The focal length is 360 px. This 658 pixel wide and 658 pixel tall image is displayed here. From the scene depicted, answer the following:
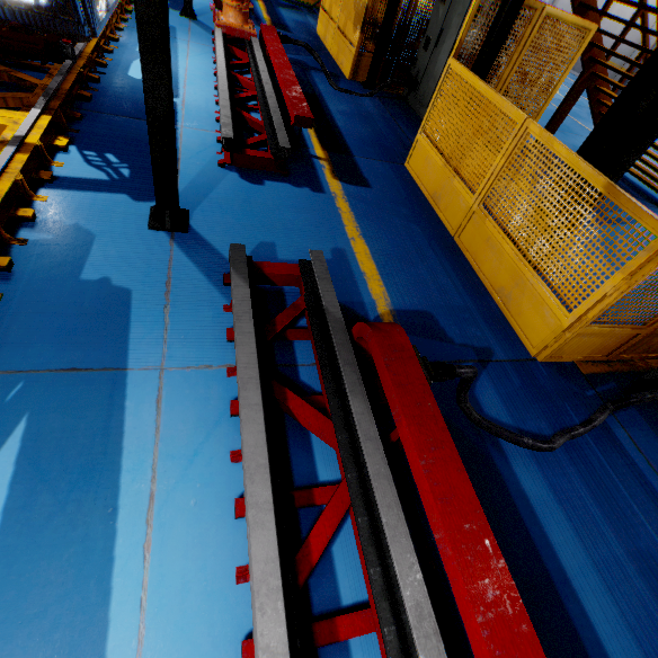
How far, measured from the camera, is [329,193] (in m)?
4.86

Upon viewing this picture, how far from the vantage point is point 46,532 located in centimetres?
179

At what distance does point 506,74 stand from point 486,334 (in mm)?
4208

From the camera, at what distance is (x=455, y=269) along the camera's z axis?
4.43 meters

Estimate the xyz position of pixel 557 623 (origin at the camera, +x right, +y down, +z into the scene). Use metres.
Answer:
(1.37, 1.78, 2.14)

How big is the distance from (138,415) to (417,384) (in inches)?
71.1

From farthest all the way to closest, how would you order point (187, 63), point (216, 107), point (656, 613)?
point (187, 63) > point (216, 107) > point (656, 613)

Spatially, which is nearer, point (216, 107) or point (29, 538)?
point (29, 538)

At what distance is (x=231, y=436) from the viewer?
2.37 metres

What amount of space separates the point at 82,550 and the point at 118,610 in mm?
349

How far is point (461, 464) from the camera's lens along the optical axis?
1982 mm

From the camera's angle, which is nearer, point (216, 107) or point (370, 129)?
point (216, 107)

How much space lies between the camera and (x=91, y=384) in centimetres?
235

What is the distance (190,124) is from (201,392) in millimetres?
4340

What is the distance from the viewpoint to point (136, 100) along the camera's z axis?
203 inches

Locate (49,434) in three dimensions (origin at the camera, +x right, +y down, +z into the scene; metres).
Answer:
(-1.66, 0.63, 2.09)

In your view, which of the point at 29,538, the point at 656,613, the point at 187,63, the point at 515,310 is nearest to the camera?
the point at 29,538

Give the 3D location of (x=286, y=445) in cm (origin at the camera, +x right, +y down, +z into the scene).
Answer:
(-29, 80, 243)

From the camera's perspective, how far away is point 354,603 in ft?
6.36

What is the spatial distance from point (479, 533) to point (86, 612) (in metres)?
1.91

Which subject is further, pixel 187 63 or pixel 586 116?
pixel 586 116

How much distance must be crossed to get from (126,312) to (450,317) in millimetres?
3019

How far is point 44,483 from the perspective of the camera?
1.92m
